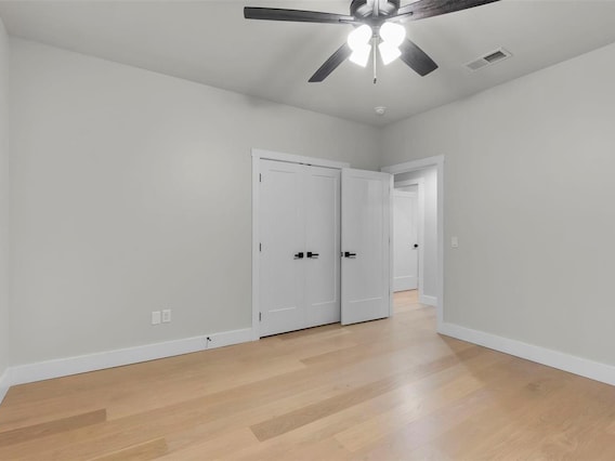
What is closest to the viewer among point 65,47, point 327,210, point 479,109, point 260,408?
point 260,408

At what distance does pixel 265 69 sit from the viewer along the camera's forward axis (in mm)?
3063

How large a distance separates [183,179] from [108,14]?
1.39 meters

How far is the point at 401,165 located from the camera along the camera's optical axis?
4.40m

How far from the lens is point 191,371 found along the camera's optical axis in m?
2.87

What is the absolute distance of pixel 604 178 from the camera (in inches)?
101

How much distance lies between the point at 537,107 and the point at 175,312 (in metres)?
3.92

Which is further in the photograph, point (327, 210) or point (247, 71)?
point (327, 210)

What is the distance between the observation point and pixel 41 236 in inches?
108

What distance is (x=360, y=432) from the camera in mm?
1952

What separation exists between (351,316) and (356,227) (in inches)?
45.2

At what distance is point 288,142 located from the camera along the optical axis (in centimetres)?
395

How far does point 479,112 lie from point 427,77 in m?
0.79

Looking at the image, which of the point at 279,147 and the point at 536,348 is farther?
the point at 279,147

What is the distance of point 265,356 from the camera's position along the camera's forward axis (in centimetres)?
320

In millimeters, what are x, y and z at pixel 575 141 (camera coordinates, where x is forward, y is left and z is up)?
(2738, -2288, 762)

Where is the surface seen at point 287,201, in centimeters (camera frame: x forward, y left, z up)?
(395, 23, 34)

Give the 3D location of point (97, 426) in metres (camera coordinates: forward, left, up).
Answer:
(2.08, 1.28, -1.20)

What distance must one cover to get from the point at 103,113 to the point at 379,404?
326 cm

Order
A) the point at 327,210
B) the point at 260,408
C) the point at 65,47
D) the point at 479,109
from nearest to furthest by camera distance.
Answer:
the point at 260,408 → the point at 65,47 → the point at 479,109 → the point at 327,210

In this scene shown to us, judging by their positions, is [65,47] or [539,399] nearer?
[539,399]

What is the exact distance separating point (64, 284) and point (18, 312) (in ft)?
1.11

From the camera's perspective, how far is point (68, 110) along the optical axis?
2.85 metres
